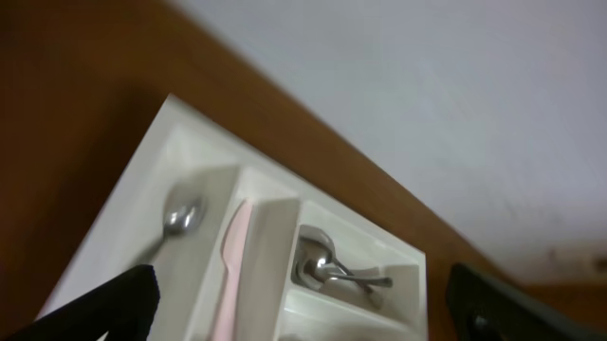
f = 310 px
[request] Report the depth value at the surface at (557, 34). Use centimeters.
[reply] Its depth is about 33.3 cm.
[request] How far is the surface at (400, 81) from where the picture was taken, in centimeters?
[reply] 41.7 cm, roughly.
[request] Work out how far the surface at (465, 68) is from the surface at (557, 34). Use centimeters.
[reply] About 9.2 cm, straight-line.
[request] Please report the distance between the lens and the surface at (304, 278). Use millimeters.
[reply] It's about 355 mm away.
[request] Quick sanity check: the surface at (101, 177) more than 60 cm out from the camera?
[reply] No.
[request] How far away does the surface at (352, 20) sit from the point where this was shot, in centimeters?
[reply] Roughly 36.0 cm.
